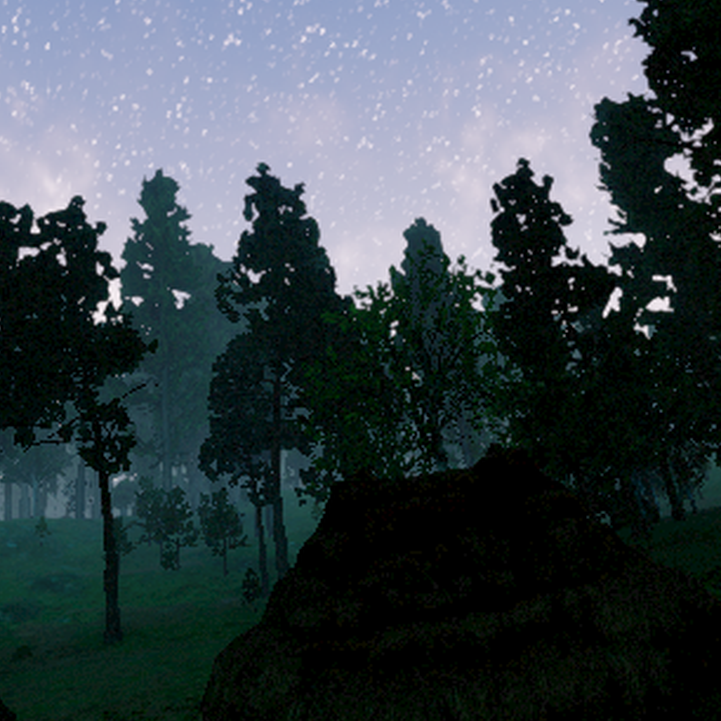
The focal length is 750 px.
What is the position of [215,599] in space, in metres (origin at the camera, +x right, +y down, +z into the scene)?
(-13.47, 22.03, 74.81)

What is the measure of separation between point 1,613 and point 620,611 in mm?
80966

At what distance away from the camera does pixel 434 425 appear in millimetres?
52620

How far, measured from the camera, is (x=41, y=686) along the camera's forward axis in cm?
4662

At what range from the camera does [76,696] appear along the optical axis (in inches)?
1625

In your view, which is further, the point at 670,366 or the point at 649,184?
the point at 649,184

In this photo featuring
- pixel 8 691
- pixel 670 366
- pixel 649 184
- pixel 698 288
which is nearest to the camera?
pixel 8 691

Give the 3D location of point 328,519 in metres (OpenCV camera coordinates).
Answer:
(-0.46, 2.40, 12.15)

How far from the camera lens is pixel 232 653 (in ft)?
35.3

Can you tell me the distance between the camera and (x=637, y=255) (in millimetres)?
71916

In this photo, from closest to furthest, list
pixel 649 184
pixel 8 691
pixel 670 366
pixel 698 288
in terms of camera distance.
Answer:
1. pixel 8 691
2. pixel 670 366
3. pixel 698 288
4. pixel 649 184

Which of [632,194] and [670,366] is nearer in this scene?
[670,366]

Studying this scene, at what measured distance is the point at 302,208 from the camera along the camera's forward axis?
77.2m

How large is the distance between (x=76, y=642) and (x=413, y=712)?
202 feet

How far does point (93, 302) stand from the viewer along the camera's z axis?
68.5 m

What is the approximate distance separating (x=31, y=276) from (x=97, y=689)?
3548cm

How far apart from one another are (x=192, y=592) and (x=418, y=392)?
1514 inches

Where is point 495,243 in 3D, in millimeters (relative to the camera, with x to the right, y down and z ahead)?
(8855, -7717, 47925)

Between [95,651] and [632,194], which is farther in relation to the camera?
[632,194]

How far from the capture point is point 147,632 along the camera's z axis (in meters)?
63.2

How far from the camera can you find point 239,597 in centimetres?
7524

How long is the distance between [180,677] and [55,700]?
6.17 m

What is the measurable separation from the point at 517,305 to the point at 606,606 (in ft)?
133
